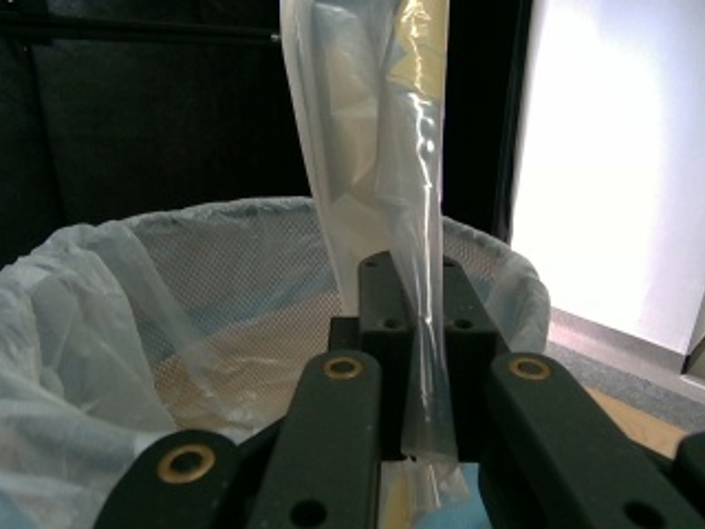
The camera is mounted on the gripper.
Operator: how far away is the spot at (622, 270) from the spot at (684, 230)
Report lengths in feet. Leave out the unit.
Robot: 0.8
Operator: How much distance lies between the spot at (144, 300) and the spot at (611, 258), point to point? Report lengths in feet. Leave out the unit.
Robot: 5.7
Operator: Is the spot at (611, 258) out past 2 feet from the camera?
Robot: yes
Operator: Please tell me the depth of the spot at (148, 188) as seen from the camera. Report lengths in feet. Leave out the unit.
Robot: 4.2
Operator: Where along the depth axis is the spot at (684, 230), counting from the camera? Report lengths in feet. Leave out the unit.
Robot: 4.9
